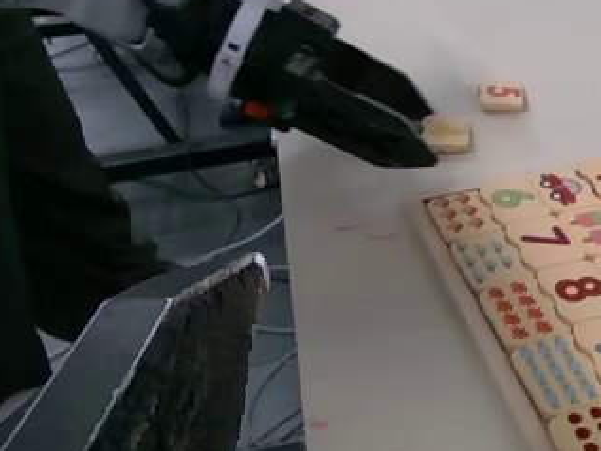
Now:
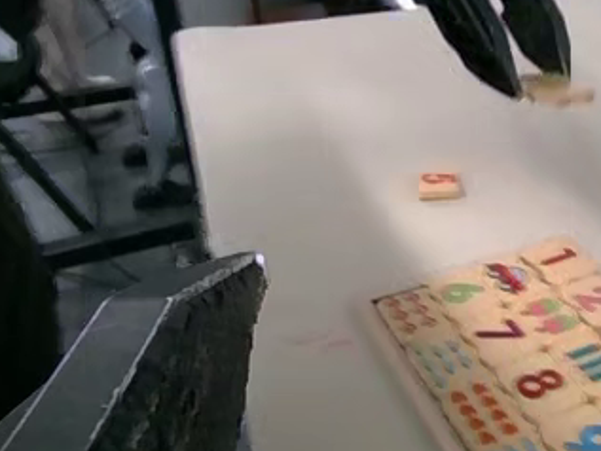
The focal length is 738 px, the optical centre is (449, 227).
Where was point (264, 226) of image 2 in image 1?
hidden
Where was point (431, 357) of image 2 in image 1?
[474, 255]
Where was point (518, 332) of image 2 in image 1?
[564, 240]
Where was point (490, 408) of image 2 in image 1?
[527, 306]
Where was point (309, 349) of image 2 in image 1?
[358, 239]
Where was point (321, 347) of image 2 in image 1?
[369, 238]
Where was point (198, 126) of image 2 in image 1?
hidden
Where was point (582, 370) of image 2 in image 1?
out of view
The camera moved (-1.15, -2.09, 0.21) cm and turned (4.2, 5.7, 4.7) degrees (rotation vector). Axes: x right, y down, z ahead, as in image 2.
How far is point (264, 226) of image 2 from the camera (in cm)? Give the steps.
Same point in image 1: hidden, so can't triangulate
Depth: about 43.8 cm
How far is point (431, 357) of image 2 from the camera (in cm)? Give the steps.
Same point in image 1: (474, 255)
Lens distortion: small
With the camera's turn undone = (474, 255) rotated by (-4.2, -5.7, -4.7) degrees = (405, 310)
Shift in y = 310 - 357 = -47 px
Pixels from centre = 310 - 227 = 83 px
Depth = (focal length * move down - pixels from centre * move ahead) / shift = (738 * (-2.09) - 83 * 0.21) / (-47) = (-1542.42 - 17.43) / (-47) = -1559.85 / (-47) = 33.2 cm
